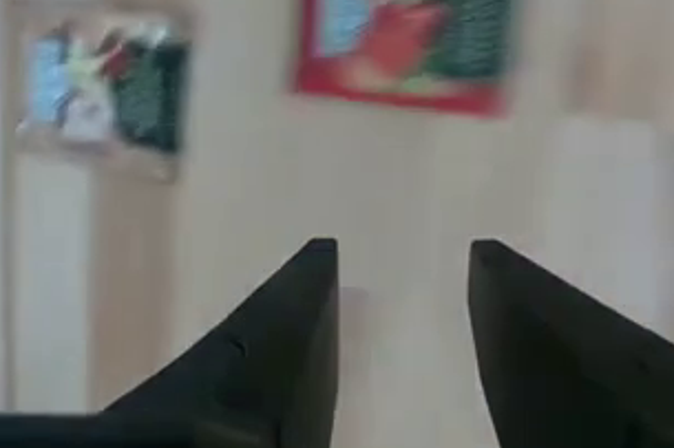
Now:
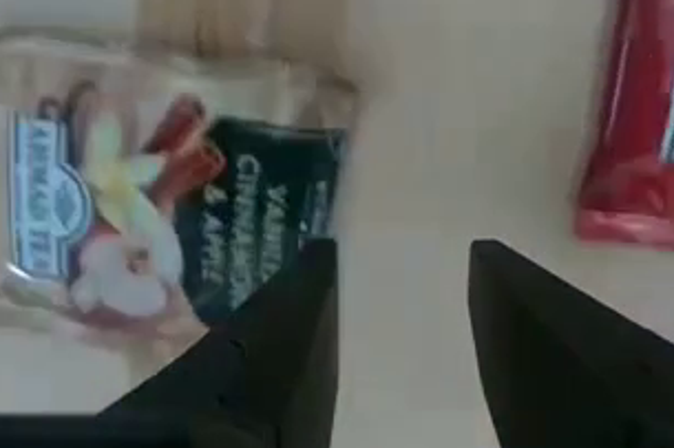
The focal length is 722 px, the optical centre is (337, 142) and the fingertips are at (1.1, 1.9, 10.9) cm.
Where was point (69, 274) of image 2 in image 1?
[60, 121]
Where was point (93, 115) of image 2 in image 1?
[73, 37]
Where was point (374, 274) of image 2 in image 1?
[210, 114]
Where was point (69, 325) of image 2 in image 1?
[61, 151]
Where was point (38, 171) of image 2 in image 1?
[46, 65]
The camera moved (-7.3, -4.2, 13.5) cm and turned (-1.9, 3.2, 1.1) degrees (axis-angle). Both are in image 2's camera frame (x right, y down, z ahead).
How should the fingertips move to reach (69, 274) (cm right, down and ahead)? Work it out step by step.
Match in image 1: (60, 121)
Lens distortion: small
Without the rotation = (60, 121) rotated by (1.9, -3.2, -1.1) degrees = (12, 102)
Parallax in y = 102 - 274 = -172 px
Pixels from centre = 102 - 142 = -40 px
Depth = (focal length * move down - pixels from centre * move ahead) / parallax = (722 * (-4.2) - (-40) * 13.5) / (-172) = (-3032.4 - (-540)) / (-172) = -2492.4 / (-172) = 14.5 cm
Right of the camera = (x - centre x) * depth / focal length = (69 - 337) * 14.5 / 722 = -5.4 cm
Down from the camera = (y - centre y) * depth / focal length = (274 - 142) * 14.5 / 722 = 2.7 cm
Offset = (right, down, depth) - fingertips = (-5.4, 2.7, 14.5) - (1.1, 1.9, 10.9) = (-6.5, 0.8, 3.6) cm
Would the fingertips close on that exact spot? no
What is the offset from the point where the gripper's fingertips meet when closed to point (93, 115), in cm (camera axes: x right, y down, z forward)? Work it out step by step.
Match in image 1: (73, 37)
Lens distortion: small
Without the rotation = (73, 37) rotated by (1.9, -3.2, -1.1) degrees = (22, 15)
Parallax in y = 15 - 115 = -100 px
Pixels from centre = 15 - 142 = -127 px
Depth = (focal length * move down - pixels from centre * move ahead) / parallax = (722 * (-4.2) - (-127) * 13.5) / (-100) = (-3032.4 - (-1714.5)) / (-100) = -1317.9 / (-100) = 13.2 cm
Right of the camera = (x - centre x) * depth / focal length = (93 - 337) * 13.2 / 722 = -4.5 cm
Down from the camera = (y - centre y) * depth / focal length = (115 - 142) * 13.2 / 722 = -0.5 cm
Offset = (right, down, depth) - fingertips = (-4.5, -0.5, 13.2) - (1.1, 1.9, 10.9) = (-5.6, -2.4, 2.3) cm
Would the fingertips close on that exact spot? no
